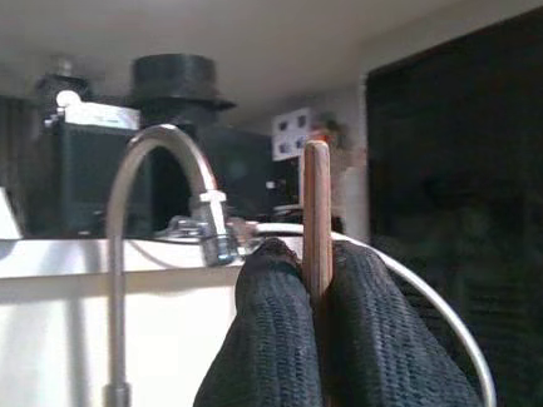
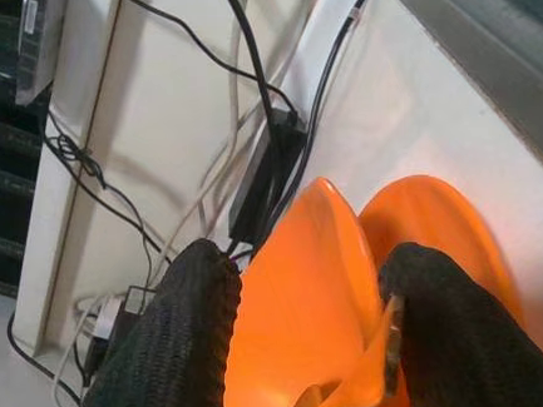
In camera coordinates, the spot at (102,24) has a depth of 44.8 centimeters.
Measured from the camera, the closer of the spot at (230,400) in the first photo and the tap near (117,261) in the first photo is the spot at (230,400) in the first photo.
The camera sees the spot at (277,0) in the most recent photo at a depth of 46.2 centimeters.
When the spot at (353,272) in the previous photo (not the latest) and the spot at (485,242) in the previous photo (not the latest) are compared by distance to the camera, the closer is the spot at (353,272) in the previous photo (not the latest).
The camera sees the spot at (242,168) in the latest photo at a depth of 54.2 centimeters.
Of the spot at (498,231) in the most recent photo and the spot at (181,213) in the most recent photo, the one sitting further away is the spot at (181,213) in the most recent photo.
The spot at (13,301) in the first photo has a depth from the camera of 49.2 centimeters.
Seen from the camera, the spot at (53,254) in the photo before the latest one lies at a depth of 49.1 centimeters.
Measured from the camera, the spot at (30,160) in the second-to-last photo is 68.4 centimeters away.
